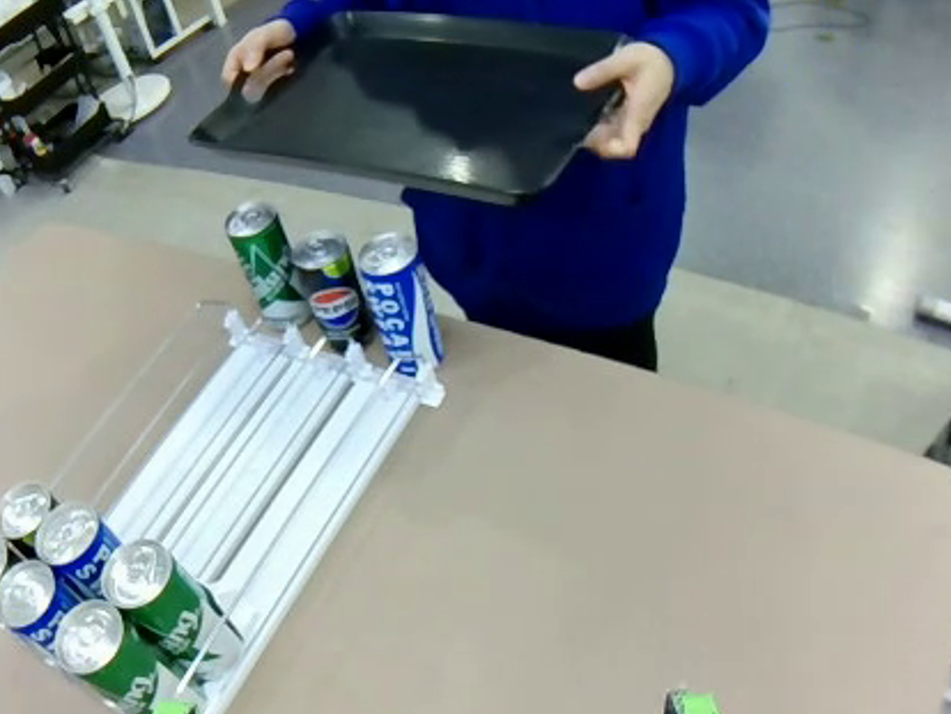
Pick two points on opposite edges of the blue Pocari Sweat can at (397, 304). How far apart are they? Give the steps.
True span ≈ 4.9 cm
Endpoints: (373, 313), (427, 295)
Span in pixels = √((427 - 373)² + (313 - 295)²) = 57 px
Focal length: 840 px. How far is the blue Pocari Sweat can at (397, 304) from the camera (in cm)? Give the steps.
Distance from the camera = focal length × true span / span in pixels = 840 × 4.9 / 57 = 72.2 cm
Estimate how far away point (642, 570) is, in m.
0.619
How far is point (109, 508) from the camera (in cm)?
73.9
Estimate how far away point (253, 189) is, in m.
2.530
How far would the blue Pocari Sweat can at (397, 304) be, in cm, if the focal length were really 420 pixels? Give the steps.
Distance from the camera = focal length × true span / span in pixels = 420 × 4.9 / 57 = 36.1 cm
